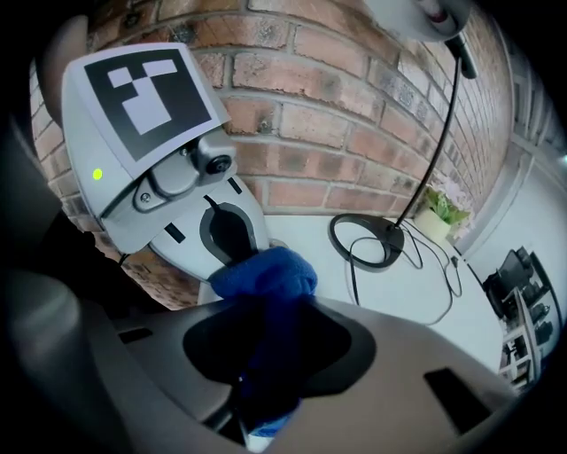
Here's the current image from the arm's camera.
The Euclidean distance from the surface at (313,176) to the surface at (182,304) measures 0.776 m.
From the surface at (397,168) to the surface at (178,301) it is 0.918 m.
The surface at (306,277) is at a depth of 0.103 m.
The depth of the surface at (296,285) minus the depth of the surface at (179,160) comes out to 0.035 m.
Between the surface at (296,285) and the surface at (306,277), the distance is 0.011 m.
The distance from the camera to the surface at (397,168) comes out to 0.242 m.
